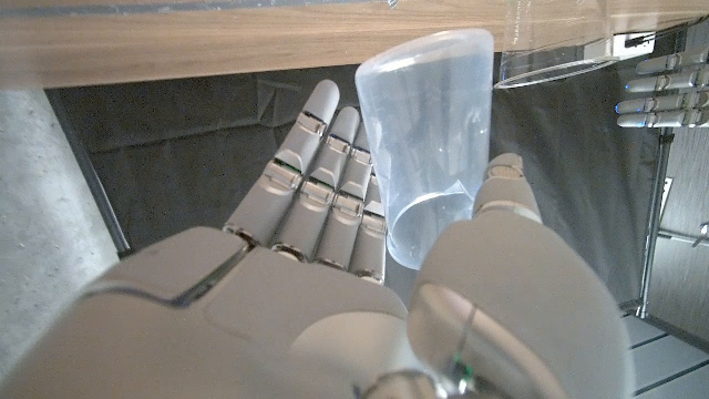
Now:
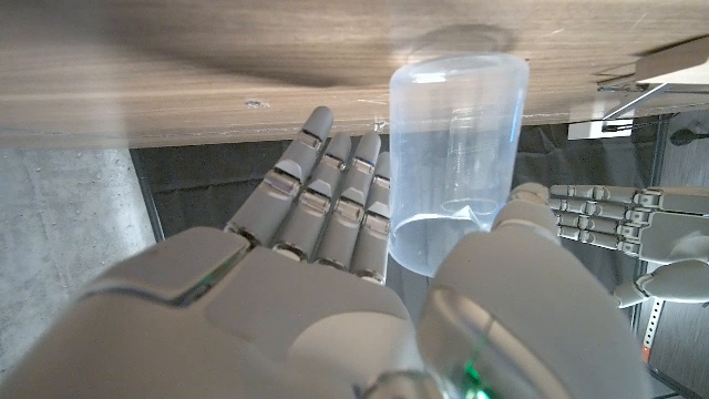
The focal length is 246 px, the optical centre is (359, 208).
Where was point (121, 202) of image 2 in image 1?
[44, 167]
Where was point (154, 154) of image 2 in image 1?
[84, 98]
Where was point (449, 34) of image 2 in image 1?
out of view
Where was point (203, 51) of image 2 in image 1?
out of view
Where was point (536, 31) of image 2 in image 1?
out of view
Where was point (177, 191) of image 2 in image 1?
[123, 149]
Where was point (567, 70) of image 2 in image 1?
out of view
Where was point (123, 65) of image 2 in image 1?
out of view
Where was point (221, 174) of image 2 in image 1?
[179, 123]
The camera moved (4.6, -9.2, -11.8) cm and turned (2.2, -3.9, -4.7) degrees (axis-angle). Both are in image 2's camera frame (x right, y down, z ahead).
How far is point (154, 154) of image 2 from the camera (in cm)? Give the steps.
Same point in image 1: (84, 98)
Lens distortion: small, but non-square pixels can throw off triangulation
Depth by eye ≈ 65.6 cm
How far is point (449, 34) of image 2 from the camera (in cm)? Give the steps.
Same point in image 1: out of view, so can't triangulate
Depth by eye ≈ 10.6 cm
